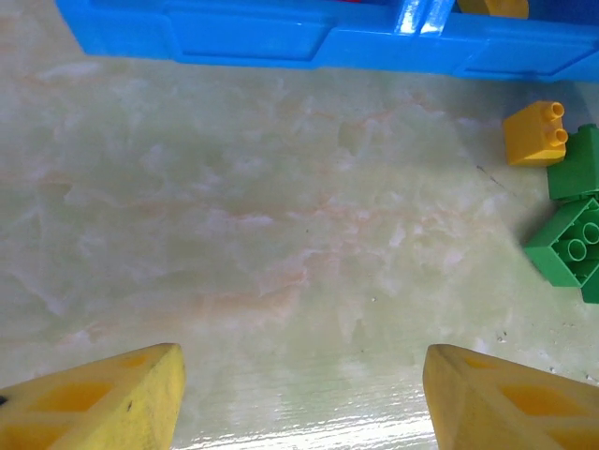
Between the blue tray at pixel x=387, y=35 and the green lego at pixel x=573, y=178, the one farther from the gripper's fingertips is the green lego.
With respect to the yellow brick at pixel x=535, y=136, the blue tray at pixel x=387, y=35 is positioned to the left in the frame.
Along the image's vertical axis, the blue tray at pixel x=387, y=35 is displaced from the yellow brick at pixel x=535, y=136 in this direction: up.
